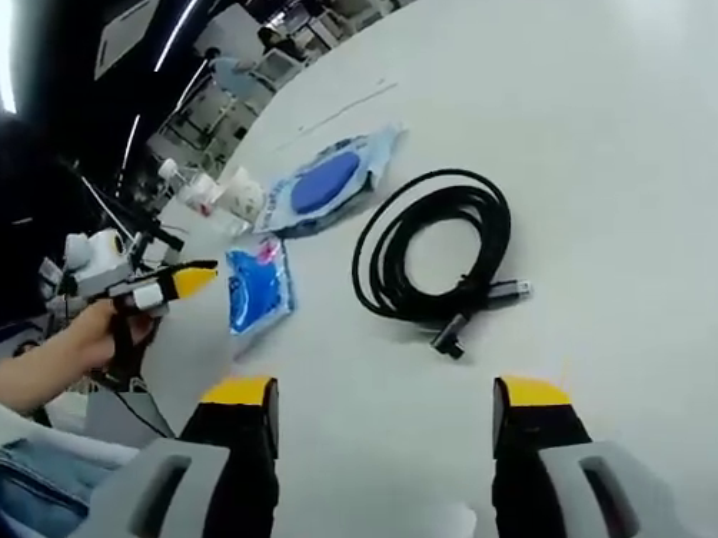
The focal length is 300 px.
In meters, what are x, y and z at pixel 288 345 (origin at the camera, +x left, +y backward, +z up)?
(0.065, -0.265, -0.070)

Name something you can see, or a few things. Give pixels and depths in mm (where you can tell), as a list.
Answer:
- cable (428, 248)
- tissue pack (256, 286): 318 mm

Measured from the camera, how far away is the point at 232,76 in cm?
288.9

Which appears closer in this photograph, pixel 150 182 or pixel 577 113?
pixel 577 113

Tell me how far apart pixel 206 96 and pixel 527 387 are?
5.975 meters

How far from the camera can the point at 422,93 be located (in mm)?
317

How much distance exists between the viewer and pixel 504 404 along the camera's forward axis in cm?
7.9

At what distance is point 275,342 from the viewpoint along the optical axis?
0.922 ft

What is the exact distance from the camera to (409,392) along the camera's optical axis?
0.170m

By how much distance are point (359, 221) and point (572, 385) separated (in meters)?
0.220

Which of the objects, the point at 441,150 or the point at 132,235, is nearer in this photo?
the point at 441,150

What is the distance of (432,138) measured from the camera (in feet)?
0.866

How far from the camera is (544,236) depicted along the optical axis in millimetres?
154

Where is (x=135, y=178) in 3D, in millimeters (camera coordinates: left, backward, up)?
(4201, -4296, 1569)

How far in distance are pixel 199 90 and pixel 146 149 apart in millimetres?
1460

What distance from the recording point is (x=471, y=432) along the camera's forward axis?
134 millimetres

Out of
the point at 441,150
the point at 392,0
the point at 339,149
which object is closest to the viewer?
the point at 441,150

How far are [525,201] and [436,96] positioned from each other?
0.641 ft
